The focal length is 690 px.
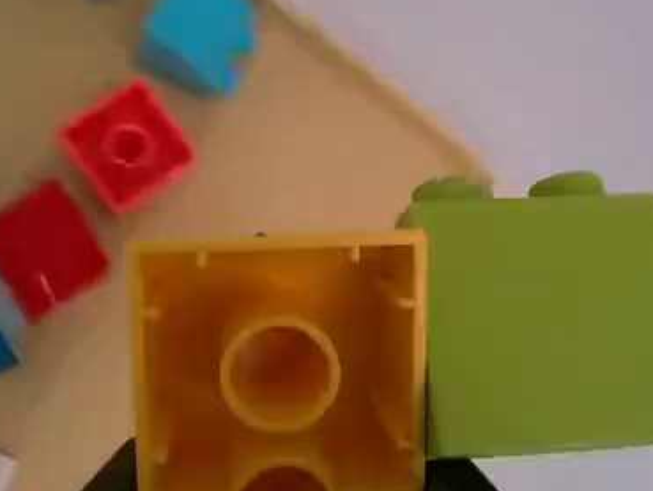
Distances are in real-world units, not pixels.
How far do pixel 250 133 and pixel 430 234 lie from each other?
0.558 feet

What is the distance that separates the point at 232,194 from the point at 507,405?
0.582ft

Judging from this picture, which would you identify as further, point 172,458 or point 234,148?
point 234,148

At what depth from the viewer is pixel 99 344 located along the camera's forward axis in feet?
0.74

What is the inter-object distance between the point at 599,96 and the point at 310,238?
262 millimetres

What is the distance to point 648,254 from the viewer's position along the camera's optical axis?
0.282 ft

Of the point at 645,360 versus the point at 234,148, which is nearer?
the point at 645,360

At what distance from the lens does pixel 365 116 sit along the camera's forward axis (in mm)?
261

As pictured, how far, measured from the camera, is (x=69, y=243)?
20.1 cm

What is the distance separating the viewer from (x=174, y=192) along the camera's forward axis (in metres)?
0.24

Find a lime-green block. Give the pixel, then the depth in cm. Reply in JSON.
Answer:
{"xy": [568, 328], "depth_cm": 8.1}

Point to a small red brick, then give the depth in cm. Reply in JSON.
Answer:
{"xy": [126, 144], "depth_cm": 21.3}

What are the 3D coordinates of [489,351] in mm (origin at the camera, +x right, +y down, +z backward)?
(18, 12, -80)

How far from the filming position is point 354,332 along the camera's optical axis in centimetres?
8.4

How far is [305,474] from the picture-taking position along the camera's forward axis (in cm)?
8.5

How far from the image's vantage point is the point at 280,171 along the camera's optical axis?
0.25 metres

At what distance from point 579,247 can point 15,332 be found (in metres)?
0.17

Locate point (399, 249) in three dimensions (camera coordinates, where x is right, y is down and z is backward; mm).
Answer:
(8, 0, -79)

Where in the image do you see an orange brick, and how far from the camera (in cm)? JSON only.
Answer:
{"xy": [280, 408], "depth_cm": 7.8}
